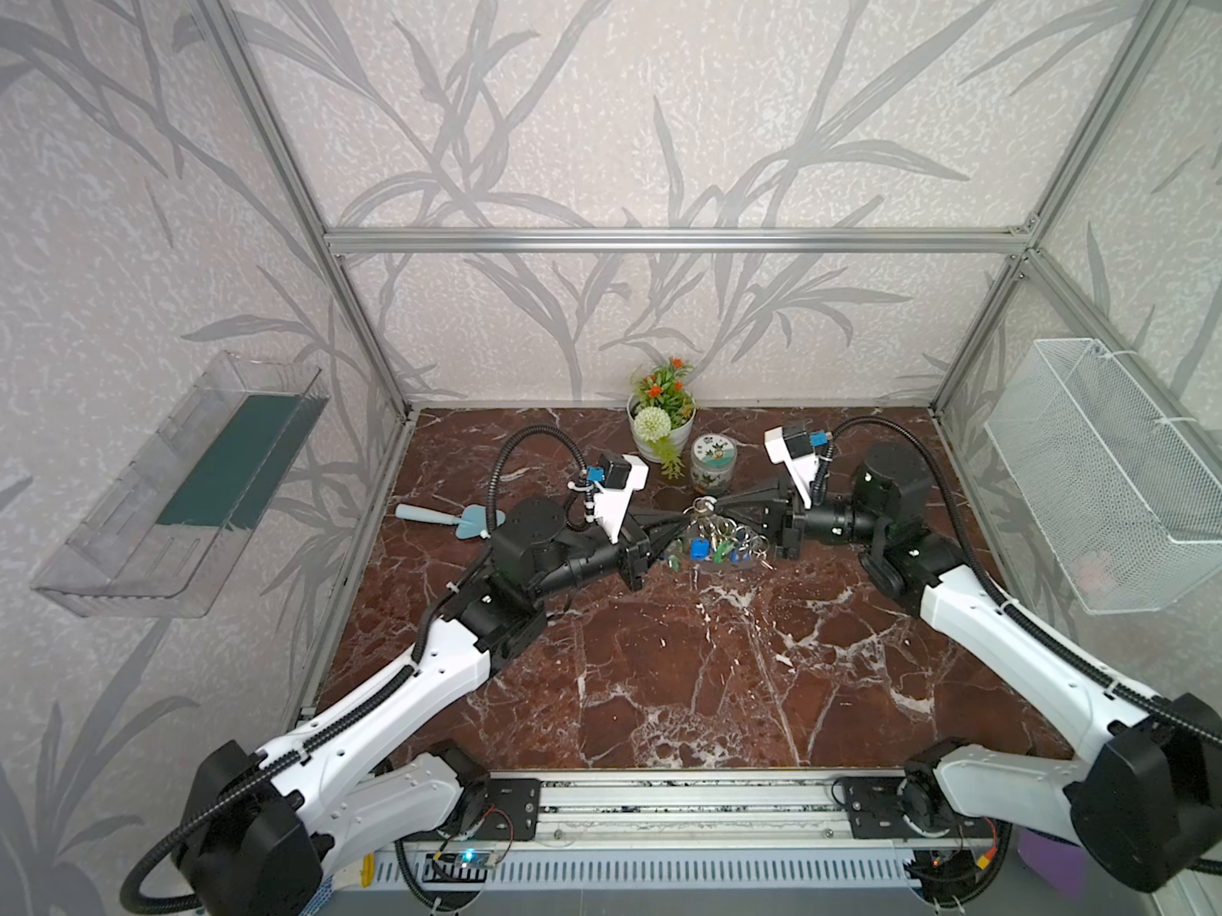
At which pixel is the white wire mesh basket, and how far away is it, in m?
(1123, 540), 0.784 m
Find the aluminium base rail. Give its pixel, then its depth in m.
(608, 812), 0.760 m
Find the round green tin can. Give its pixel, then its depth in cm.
(713, 454), 104.0 cm
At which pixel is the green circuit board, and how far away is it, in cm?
(440, 867), 73.0 cm
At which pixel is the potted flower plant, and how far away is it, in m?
(661, 407), 1.026 m
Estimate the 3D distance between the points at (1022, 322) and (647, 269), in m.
0.691
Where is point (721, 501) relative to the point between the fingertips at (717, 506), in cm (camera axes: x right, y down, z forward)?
0.5, -0.6, -0.7
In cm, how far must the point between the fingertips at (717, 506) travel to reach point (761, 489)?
5.7
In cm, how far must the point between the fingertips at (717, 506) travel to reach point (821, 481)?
12.8
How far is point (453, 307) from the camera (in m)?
1.094
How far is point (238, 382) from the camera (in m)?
0.796
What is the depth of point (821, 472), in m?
0.626
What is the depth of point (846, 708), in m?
0.841
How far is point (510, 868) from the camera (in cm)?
71.3
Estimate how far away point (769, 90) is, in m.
0.822
